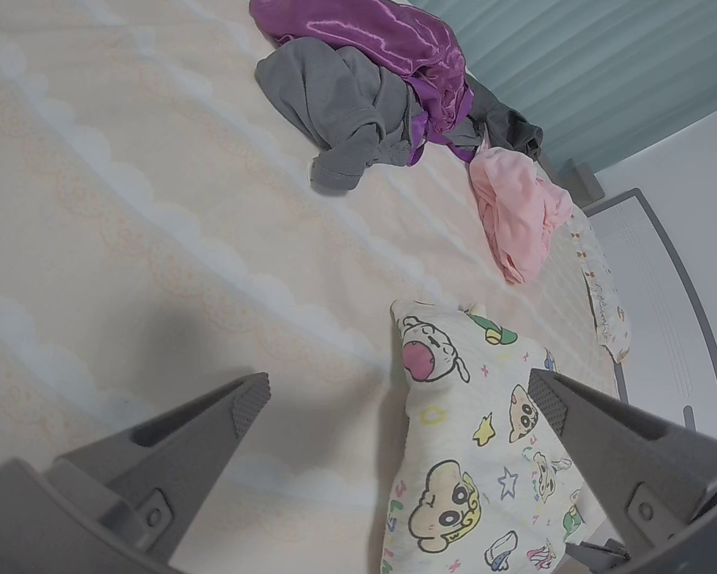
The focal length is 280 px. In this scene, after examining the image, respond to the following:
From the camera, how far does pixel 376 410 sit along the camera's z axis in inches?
6.18

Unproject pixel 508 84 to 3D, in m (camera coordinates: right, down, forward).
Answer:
(0.756, -1.030, 1.051)

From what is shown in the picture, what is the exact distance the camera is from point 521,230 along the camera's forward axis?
0.296 meters

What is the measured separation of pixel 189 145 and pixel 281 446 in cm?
15.5

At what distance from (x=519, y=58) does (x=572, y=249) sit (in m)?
0.982

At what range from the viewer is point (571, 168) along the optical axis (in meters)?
1.353

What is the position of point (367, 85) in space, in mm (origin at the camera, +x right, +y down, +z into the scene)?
(3, -159, 185)

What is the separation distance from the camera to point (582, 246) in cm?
89.5

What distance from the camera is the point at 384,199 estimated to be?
217 millimetres

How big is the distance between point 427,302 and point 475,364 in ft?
0.217

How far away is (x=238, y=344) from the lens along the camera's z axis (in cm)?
12.2

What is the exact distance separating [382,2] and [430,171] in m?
0.184

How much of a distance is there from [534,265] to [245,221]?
1.072 ft

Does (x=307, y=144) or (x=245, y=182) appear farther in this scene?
(x=307, y=144)

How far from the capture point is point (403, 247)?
0.215 meters

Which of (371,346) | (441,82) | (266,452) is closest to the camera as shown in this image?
(266,452)

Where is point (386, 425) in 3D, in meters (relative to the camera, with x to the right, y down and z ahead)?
(0.015, 0.082, 0.158)

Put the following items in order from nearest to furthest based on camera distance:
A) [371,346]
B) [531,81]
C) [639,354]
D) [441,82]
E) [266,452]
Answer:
[266,452] < [371,346] < [441,82] < [639,354] < [531,81]

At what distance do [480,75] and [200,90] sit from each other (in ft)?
4.922

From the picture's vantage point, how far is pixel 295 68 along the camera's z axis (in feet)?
0.504

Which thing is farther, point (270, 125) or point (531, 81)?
point (531, 81)

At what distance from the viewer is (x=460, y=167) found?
1.183 feet
